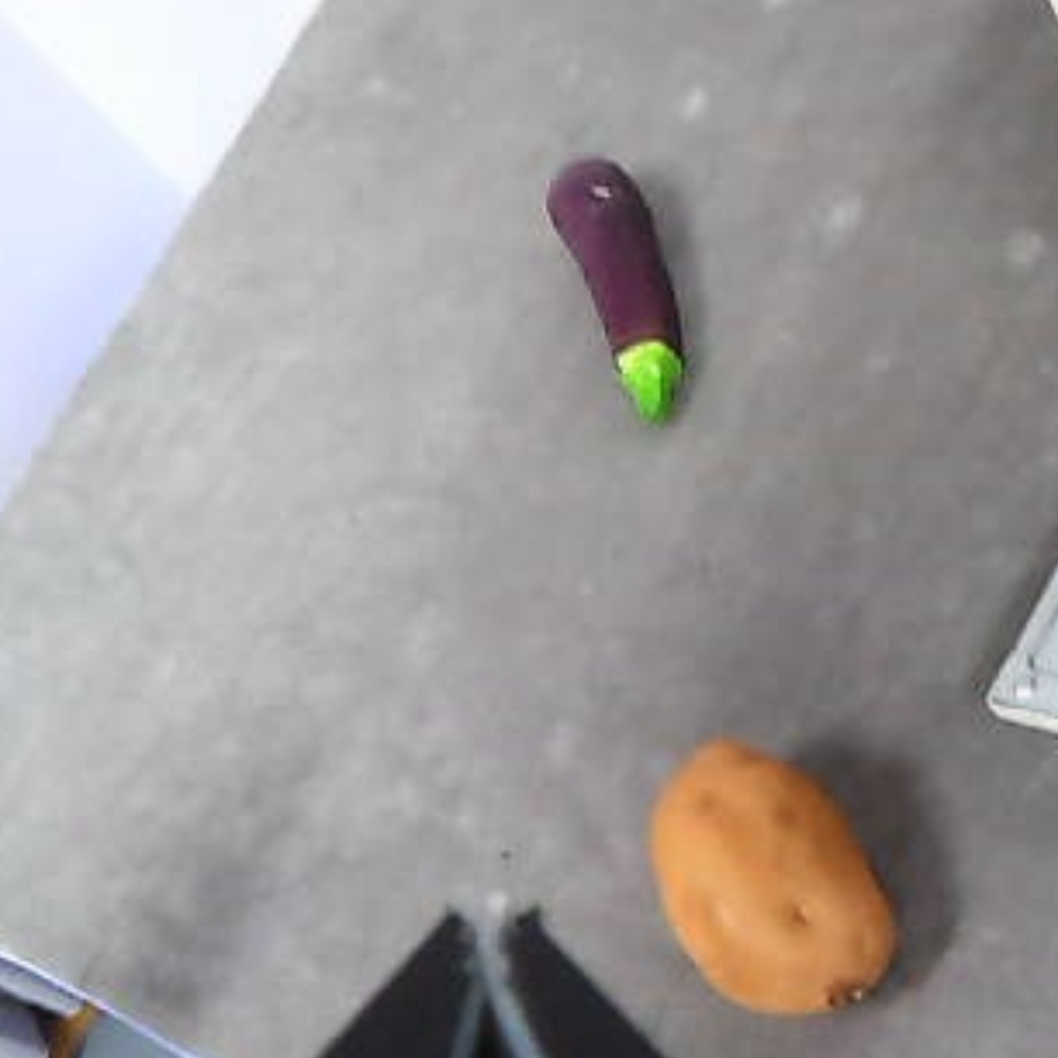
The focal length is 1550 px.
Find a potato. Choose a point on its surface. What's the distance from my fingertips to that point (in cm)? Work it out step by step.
Where the fingertips would meet: at (500, 945), depth ≈ 13.4 cm
Potato: at (769, 890), depth ≈ 45.9 cm
Ahead = object depth − fingertip depth = 45.9 − 13.4 = 32.5 cm
Right of the fingertips ≈ 7.9 cm
Down from the fingertips ≈ 4.6 cm
Distance = √(ahead² + right² + down²) = √(32.5² + 7.9² + 4.6²) = 33.8 cm
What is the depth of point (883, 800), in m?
0.512
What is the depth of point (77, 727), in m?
0.816
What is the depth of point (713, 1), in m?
0.804
